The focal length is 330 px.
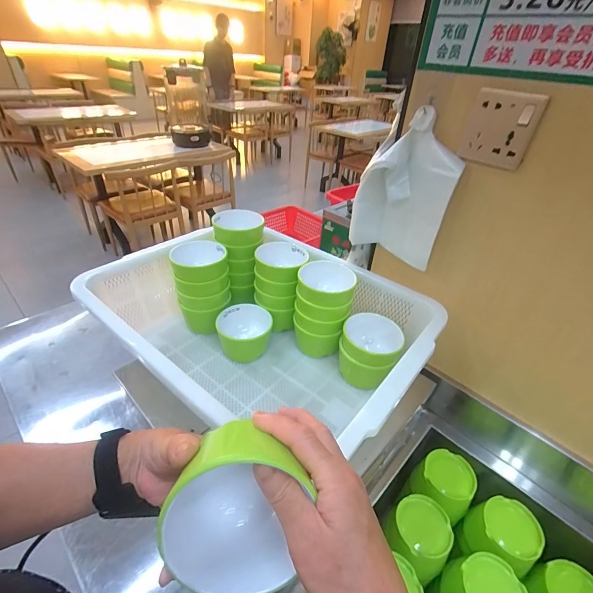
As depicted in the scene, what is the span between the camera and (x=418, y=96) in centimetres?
51.2

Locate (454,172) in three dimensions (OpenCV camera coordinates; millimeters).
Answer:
(229, -180, 485)

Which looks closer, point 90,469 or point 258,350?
point 90,469

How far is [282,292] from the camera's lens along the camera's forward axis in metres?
0.672

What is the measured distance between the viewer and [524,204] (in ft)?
1.538

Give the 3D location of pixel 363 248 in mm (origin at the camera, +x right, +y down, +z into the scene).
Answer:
(136, -98, 681)

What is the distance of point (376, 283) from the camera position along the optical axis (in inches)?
25.76

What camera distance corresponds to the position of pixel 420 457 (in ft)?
2.198

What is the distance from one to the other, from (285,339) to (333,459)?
48.4 centimetres

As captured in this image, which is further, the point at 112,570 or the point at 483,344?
the point at 483,344

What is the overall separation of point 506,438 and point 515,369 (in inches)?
9.69

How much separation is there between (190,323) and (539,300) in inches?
24.53

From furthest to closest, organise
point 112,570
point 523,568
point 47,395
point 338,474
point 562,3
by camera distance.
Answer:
point 47,395
point 523,568
point 112,570
point 562,3
point 338,474

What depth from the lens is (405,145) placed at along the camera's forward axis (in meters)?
0.530

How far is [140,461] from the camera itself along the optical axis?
311 millimetres

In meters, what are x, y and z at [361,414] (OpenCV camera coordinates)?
(0.078, 0.141, 0.399)

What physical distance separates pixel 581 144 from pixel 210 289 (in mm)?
593

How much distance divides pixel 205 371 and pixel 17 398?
40.6cm

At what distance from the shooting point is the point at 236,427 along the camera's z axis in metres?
0.270

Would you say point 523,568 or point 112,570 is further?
point 523,568

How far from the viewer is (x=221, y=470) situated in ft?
0.928

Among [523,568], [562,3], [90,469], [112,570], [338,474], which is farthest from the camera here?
[523,568]

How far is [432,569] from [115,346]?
0.759 m
